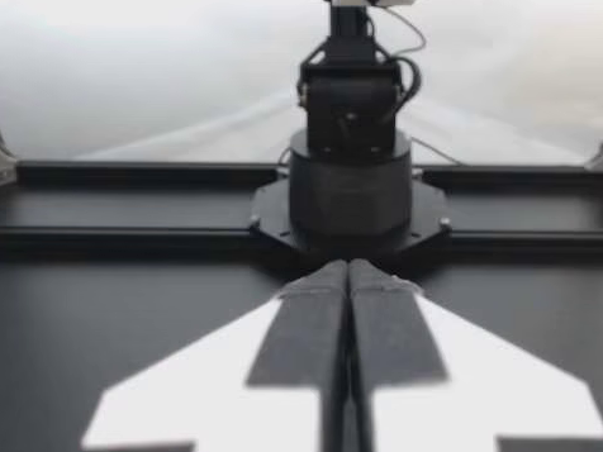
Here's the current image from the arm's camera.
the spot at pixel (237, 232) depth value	79 centimetres
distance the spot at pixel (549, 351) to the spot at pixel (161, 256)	37 centimetres
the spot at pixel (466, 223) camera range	82 centimetres
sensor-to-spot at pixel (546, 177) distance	89 centimetres
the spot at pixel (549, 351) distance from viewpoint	62 centimetres
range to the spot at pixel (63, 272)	76 centimetres
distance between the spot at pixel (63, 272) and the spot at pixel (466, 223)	39 centimetres
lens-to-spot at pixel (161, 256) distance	78 centimetres
